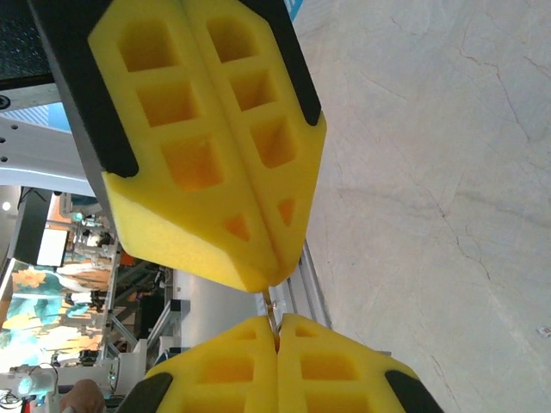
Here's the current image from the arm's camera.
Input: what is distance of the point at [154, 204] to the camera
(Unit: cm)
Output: 6.0 cm
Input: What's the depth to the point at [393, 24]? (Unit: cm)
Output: 31.8 cm
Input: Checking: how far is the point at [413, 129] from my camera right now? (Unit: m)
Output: 0.274 m
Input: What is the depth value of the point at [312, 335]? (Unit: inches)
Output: 3.1 in
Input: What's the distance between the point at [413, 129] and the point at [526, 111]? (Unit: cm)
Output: 8.3 cm
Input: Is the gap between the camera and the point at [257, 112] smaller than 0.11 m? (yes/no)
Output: yes
